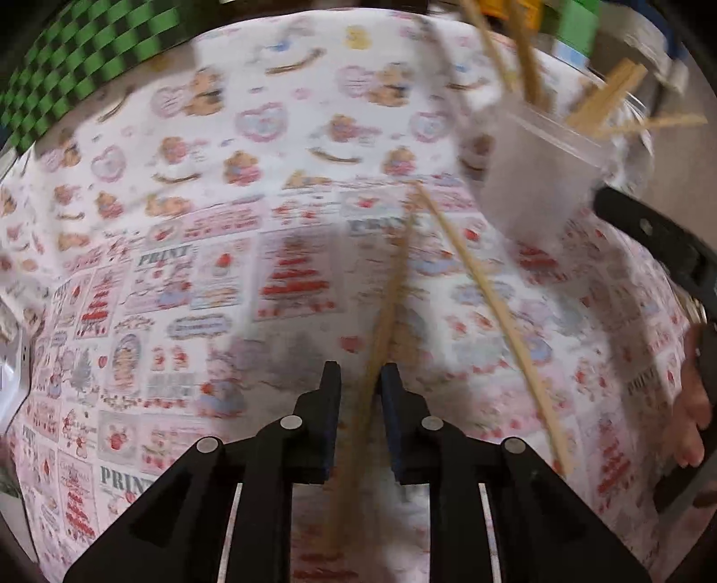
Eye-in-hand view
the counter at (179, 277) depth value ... 16.4 cm
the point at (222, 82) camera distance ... 12.3 cm
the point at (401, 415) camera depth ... 8.3 cm
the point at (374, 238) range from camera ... 18.2 cm
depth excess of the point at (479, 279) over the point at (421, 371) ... 3.2 cm
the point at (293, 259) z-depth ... 17.2 cm
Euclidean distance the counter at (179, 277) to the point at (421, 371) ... 16.8 cm
